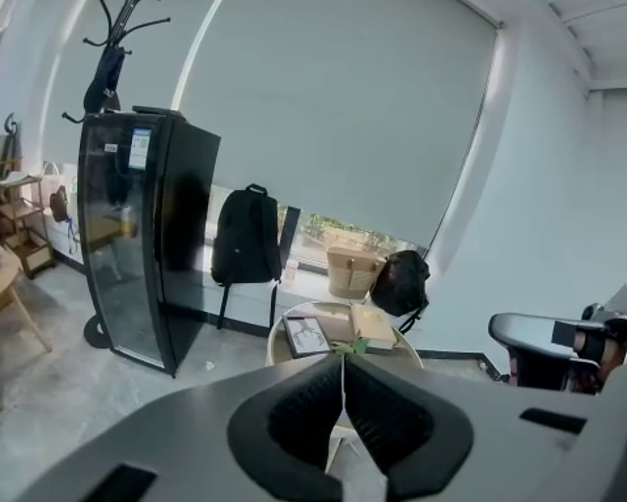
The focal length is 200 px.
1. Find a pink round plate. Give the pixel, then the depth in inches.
not in this picture
